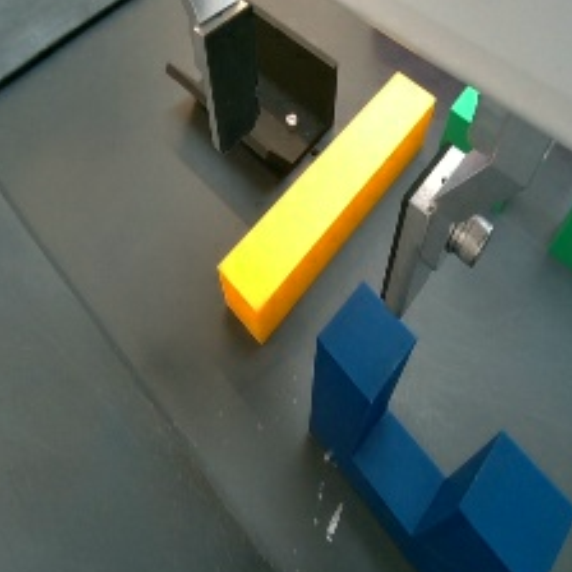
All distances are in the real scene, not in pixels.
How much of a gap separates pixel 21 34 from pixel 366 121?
0.348m

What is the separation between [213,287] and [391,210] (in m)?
0.148

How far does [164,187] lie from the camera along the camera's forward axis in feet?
1.093

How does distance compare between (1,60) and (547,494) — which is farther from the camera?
(1,60)

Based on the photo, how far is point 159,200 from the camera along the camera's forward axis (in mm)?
328

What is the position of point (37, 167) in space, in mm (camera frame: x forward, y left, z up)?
(347, 218, 78)

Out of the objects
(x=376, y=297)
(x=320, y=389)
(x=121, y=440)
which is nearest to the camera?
(x=376, y=297)

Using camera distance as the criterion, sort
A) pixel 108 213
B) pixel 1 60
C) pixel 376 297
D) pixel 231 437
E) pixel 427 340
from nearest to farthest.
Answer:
1. pixel 376 297
2. pixel 231 437
3. pixel 427 340
4. pixel 108 213
5. pixel 1 60

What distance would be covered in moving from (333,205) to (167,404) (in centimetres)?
14.9

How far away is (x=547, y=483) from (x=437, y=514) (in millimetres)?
44

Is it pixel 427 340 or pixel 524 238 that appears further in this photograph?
pixel 524 238

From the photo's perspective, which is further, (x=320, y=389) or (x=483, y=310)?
(x=483, y=310)

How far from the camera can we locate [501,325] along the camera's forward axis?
0.276 m

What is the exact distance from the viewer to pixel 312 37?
40.9 cm

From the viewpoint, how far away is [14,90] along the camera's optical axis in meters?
0.388

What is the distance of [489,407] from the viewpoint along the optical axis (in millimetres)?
253

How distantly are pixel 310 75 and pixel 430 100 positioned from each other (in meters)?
0.100

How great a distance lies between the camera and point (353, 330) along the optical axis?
16.7 cm

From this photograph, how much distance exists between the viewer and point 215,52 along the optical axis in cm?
13.1

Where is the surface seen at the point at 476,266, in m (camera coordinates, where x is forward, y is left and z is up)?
(0.295, -0.142, 0.011)

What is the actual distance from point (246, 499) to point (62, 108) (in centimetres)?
32.3

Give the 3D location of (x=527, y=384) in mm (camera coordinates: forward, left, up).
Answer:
(259, -159, -49)

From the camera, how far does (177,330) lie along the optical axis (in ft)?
0.923
